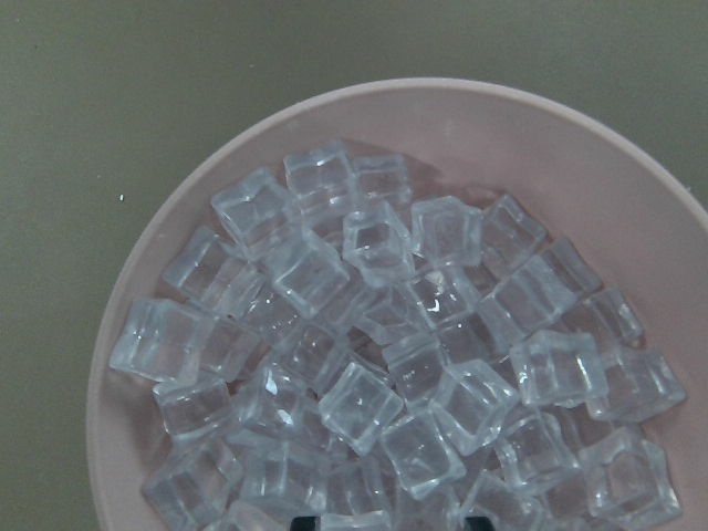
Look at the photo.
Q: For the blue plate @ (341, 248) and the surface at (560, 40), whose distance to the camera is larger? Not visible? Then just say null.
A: null
Q: Checking: how far is the surface at (633, 126) from my camera right now in centimetres?
A: 25.5 centimetres.
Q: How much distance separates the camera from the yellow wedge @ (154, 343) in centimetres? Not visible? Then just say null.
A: null
Q: The surface at (569, 358): less than 10 centimetres from camera? Write 1 for yes and 0 for no.
A: 0
Q: How far off is the cubes @ (361, 407) from whoever took this picture in centimetres? Not visible? Then just say null.
A: 18.4 centimetres.
